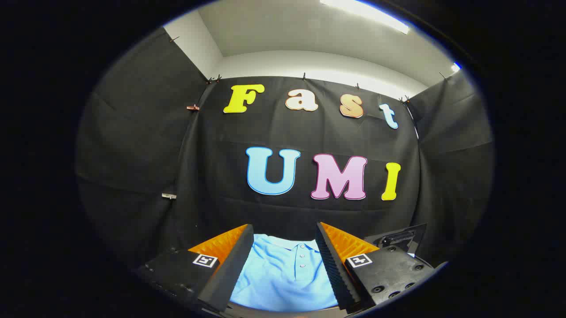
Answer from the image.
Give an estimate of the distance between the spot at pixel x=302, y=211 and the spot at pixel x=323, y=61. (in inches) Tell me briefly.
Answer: Straight line: 60.6 inches.
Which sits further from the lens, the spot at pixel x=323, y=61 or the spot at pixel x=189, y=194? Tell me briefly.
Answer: The spot at pixel x=323, y=61 lies farther out.
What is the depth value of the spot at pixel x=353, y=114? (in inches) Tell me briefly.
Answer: Maybe 35.5 inches.
